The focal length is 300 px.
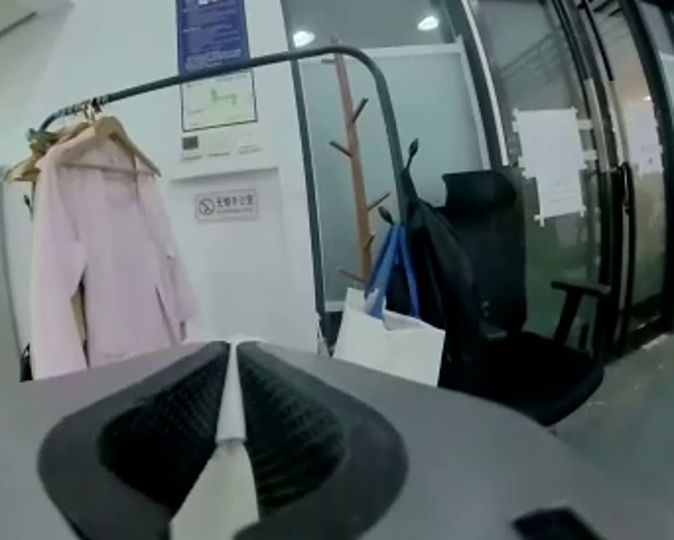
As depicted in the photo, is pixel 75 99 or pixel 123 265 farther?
pixel 75 99

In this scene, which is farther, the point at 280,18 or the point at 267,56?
the point at 280,18

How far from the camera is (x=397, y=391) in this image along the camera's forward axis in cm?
8.7

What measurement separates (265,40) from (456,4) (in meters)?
1.123

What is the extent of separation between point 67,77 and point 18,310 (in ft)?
4.170

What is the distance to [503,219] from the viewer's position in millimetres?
1354

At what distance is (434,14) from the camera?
1.333m

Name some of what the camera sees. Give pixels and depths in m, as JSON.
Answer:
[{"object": "rail", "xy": [286, 58], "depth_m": 0.589}]

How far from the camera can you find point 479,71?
1313 millimetres

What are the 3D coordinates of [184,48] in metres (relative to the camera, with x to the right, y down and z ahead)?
(-0.552, -0.864, 0.844)

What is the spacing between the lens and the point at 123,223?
631mm

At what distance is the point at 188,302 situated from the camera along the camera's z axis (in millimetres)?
935

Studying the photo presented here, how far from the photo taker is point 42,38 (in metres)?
0.697

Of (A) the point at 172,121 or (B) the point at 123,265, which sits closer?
(B) the point at 123,265

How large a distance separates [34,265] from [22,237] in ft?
3.589

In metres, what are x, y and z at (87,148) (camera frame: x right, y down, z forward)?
(-0.555, -0.258, 0.476)

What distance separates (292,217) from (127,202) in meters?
0.575

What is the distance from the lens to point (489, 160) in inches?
58.03
